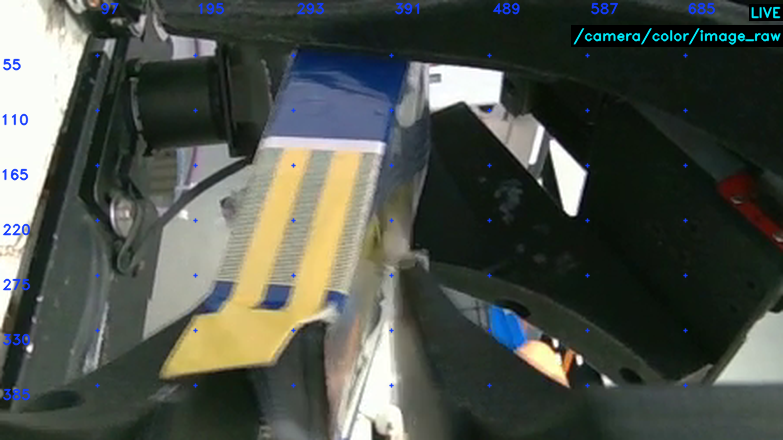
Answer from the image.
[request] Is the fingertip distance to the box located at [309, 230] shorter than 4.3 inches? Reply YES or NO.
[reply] YES
